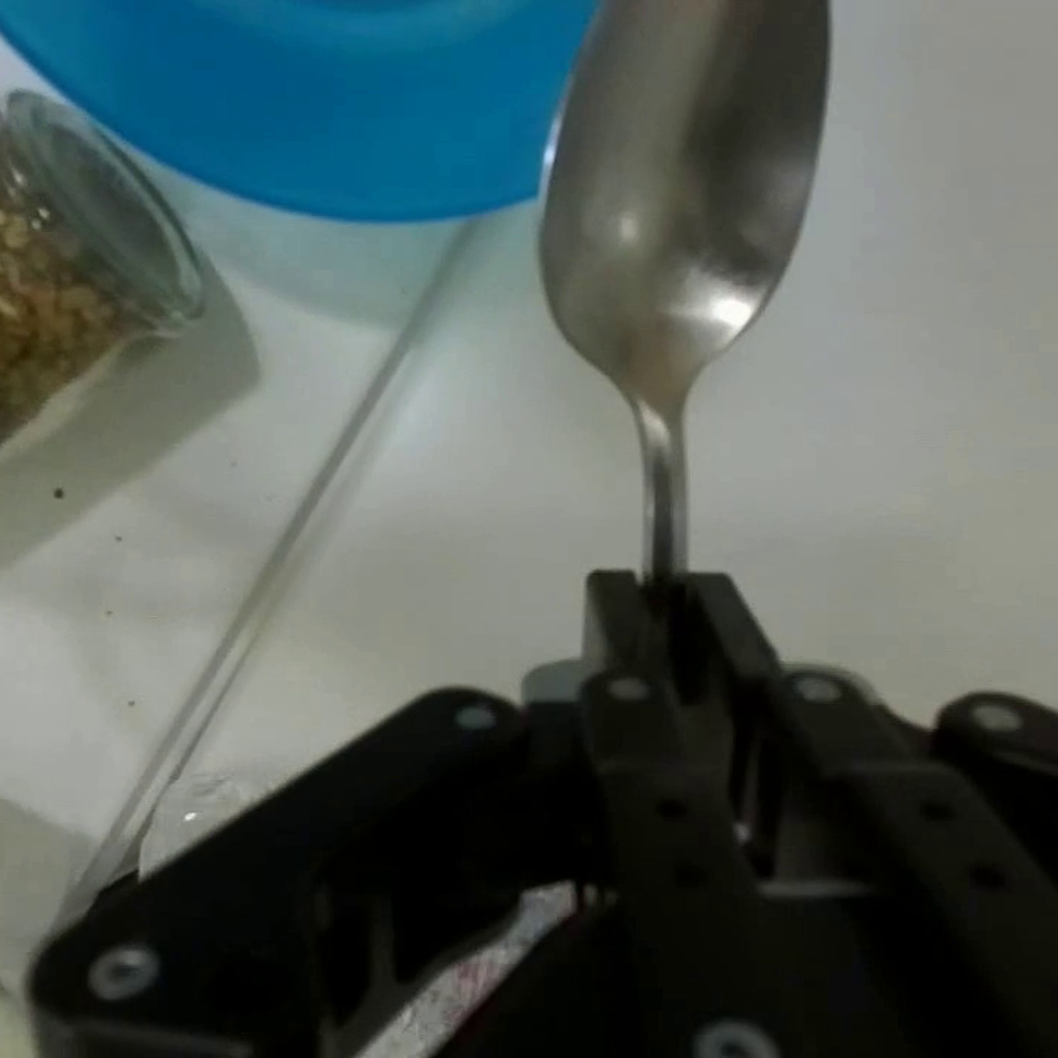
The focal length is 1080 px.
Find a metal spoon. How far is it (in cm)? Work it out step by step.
Location: (686, 193)
Edges: (538, 241), (772, 291)
Size in pixels = √((772 − 538)² + (291 − 241)²) = 239 px
Real size ≈ 3.7 cm
Distance = focal length × real size / size in pixels = 1080 × 3.7 / 239 = 16.7 cm
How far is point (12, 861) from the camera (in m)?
0.309
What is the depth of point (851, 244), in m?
0.228
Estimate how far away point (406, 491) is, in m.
0.247
